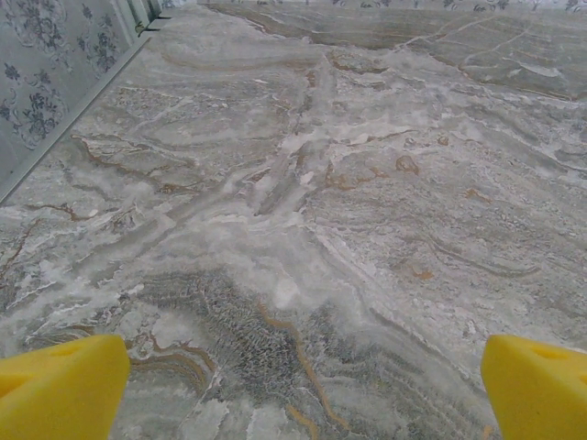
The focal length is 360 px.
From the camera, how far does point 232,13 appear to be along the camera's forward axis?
0.367 m

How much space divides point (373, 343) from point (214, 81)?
0.771 ft

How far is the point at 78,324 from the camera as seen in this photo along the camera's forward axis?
0.164m

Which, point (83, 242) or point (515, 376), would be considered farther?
point (83, 242)

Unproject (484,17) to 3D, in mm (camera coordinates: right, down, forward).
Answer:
(174, -189, 332)

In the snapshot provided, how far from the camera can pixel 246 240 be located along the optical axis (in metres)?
0.189

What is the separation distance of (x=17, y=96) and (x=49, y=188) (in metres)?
0.141

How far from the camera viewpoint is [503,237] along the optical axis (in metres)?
0.182

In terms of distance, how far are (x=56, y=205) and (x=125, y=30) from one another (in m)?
0.298

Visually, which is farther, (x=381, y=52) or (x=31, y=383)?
(x=381, y=52)

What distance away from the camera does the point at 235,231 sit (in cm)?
19.3

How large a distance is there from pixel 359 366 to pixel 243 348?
0.162 ft

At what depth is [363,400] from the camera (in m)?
0.139

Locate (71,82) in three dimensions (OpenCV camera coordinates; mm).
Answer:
(-224, -136, 351)

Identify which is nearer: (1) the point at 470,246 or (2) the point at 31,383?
(2) the point at 31,383

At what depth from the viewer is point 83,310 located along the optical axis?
0.169 m

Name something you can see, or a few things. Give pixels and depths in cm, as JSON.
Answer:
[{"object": "marble table", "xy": [303, 182], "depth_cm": 21.3}]

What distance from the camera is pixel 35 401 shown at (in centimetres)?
6.4
